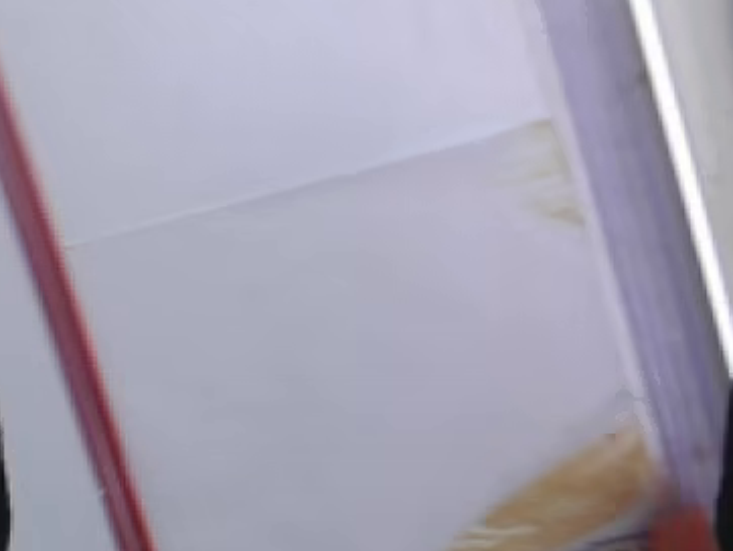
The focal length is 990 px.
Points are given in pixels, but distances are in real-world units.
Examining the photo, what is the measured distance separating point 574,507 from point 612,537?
1.5cm

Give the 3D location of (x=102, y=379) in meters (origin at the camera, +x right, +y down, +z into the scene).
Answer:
(-0.080, 0.031, 0.301)

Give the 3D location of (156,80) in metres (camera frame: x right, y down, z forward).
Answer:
(-0.061, -0.056, 0.284)

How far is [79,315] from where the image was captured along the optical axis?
29.7 cm

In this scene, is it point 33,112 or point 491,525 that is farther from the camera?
point 491,525

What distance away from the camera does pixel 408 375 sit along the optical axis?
0.984 ft

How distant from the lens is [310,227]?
292 millimetres

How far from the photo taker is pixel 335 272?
0.294 metres

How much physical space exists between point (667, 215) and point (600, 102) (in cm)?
3.9

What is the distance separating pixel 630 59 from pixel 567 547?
0.148 meters

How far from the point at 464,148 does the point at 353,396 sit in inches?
3.20

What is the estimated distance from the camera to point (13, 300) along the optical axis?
0.297 metres

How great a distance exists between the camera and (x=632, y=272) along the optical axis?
0.293 m

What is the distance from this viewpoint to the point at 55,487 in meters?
0.308

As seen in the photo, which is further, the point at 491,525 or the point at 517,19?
the point at 491,525

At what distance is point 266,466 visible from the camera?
0.306m

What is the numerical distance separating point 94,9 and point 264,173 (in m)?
0.067

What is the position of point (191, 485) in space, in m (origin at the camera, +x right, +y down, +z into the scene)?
(-0.054, 0.064, 0.307)

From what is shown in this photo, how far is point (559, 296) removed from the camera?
295mm

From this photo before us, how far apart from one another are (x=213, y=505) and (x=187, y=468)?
0.046 ft
